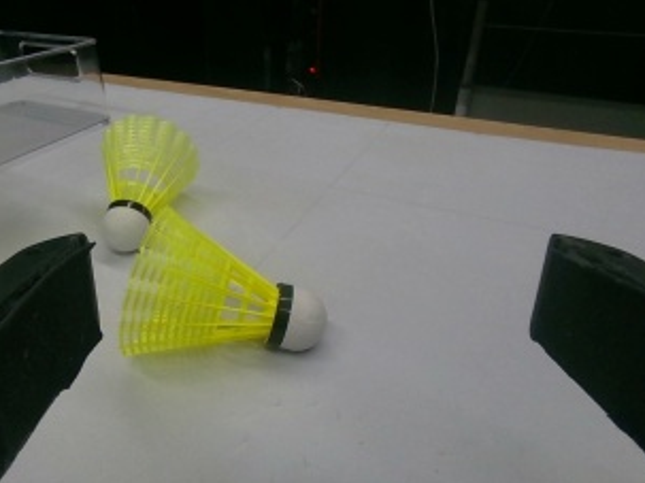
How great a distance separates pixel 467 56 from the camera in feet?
4.941

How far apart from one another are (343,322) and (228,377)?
61mm

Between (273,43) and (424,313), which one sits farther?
(273,43)

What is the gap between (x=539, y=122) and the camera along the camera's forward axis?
1558 mm

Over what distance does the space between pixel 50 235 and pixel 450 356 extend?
0.238m

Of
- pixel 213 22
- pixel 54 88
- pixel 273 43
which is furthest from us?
pixel 273 43

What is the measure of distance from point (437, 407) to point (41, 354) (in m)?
0.153

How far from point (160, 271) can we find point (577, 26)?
1603mm

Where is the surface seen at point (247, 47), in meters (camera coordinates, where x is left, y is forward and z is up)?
(0.249, 1.514, 0.644)

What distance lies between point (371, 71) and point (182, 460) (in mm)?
1758

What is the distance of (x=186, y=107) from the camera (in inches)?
18.86

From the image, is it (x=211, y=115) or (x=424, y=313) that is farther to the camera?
(x=211, y=115)

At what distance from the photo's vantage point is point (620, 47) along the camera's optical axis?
140.0 centimetres

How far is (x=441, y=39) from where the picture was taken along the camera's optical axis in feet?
5.037

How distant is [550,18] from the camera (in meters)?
1.423

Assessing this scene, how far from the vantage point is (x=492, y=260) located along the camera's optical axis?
0.880 feet

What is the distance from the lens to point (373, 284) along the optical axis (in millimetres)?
245

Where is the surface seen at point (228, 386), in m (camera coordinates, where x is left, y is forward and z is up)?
(0.038, 0.185, -0.059)

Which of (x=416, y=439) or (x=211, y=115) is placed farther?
(x=211, y=115)

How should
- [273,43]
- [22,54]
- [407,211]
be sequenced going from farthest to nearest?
1. [273,43]
2. [22,54]
3. [407,211]

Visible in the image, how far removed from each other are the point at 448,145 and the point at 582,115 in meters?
1.335

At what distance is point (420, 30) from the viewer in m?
1.569

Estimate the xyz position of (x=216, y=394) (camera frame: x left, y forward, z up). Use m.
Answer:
(0.043, 0.182, -0.061)
